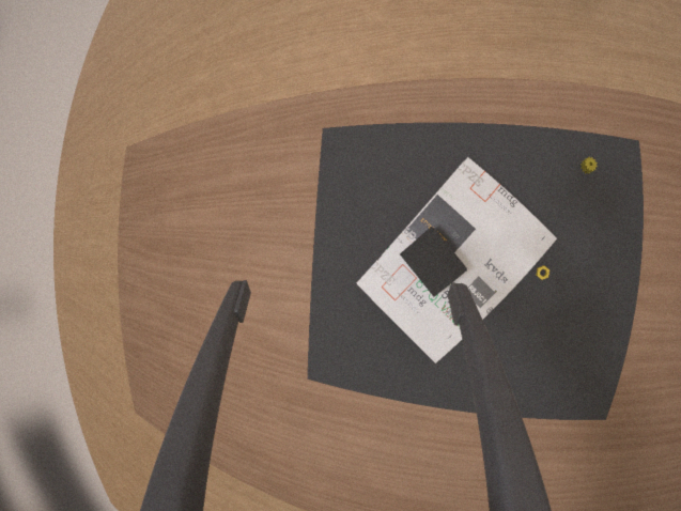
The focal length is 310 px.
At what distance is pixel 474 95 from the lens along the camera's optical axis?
0.383 m

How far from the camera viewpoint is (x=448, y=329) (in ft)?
1.268

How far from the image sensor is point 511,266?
1.154 feet

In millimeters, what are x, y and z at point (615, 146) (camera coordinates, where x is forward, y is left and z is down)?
(300, -387, -152)

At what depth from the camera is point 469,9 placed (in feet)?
3.080

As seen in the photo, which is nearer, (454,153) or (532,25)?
(454,153)

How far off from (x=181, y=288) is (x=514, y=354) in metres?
0.654

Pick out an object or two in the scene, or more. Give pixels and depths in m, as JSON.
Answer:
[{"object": "box", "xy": [433, 261], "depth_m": 0.357}, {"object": "book", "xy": [478, 242], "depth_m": 0.368}, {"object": "gear", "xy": [588, 165], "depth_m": 0.307}, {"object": "nut", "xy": [545, 275], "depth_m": 0.350}]

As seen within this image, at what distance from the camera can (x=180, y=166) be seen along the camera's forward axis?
2.064 feet

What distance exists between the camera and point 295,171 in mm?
504

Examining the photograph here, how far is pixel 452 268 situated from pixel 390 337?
0.507ft

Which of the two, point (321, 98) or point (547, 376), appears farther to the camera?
point (321, 98)

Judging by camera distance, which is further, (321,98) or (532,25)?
(532,25)

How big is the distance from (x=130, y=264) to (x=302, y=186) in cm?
58.2

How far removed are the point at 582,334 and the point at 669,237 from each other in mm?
203

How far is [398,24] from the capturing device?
106.8 cm

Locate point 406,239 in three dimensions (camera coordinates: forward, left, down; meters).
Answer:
(0.406, -0.088, -0.020)

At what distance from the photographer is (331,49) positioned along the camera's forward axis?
3.923ft
